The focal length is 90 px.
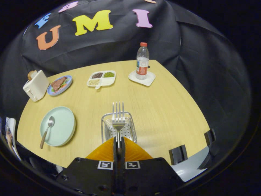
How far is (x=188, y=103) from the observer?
34.7 cm

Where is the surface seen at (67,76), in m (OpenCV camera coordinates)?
(-0.463, -0.191, 0.507)

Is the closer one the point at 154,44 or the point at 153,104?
the point at 153,104

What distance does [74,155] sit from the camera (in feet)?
0.60

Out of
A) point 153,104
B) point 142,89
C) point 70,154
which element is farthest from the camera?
point 142,89

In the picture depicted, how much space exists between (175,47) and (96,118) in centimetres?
103.4

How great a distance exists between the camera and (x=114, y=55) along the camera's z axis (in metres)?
0.76

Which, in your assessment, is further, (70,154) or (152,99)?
(152,99)

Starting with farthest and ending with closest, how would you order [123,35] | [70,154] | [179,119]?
[123,35], [179,119], [70,154]

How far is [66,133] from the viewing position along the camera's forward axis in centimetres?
24.0

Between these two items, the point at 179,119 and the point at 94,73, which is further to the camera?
the point at 94,73

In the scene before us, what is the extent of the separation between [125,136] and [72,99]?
1.111ft

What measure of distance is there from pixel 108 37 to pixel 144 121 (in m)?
0.82

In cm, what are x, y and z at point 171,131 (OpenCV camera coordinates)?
(14.5, 12.9, 26.1)

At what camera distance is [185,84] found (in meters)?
0.83

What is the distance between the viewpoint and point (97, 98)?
383mm

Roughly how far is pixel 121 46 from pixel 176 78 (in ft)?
2.47

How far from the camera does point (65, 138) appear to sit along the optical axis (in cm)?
22.2

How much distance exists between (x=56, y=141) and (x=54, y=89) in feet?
1.28

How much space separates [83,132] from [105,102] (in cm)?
16.9

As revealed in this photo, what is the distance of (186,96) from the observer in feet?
1.24

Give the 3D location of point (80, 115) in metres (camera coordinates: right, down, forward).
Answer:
(-0.205, 0.082, 0.316)

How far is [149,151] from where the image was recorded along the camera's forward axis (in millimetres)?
213
